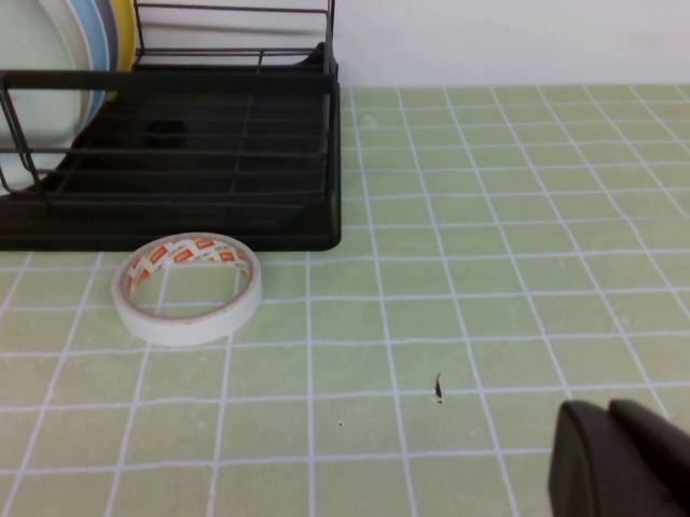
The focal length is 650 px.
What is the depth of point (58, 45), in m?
0.454
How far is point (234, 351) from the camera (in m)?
0.367
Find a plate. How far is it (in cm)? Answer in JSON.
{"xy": [32, 43], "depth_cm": 45.5}
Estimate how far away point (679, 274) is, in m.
0.423
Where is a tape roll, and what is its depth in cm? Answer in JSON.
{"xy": [180, 248], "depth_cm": 42.6}
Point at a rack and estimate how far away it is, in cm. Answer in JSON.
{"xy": [240, 134], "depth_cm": 53.5}
